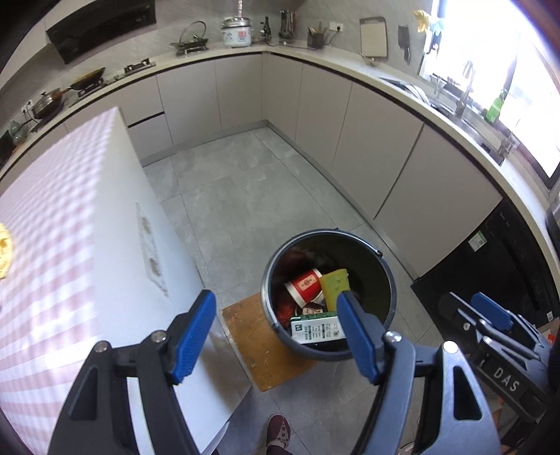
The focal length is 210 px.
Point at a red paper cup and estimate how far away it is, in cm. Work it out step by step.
Location: (305, 286)
Edges: (292, 296), (319, 281)
Span in the image = sqrt((319 - 292)^2 + (296 - 281)^2) = 31 px
True span: about 7.0 cm
Depth = focal length * true span / span in the image = 210 * 7.0 / 31 = 47.4 cm
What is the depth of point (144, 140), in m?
1.35
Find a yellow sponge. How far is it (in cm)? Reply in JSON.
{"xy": [334, 284], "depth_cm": 44.2}
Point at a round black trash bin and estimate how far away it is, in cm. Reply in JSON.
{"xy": [387, 280], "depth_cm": 35.1}
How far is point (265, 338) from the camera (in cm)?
52.0
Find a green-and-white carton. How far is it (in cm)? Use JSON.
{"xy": [315, 329], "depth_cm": 39.1}
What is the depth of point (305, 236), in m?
0.39
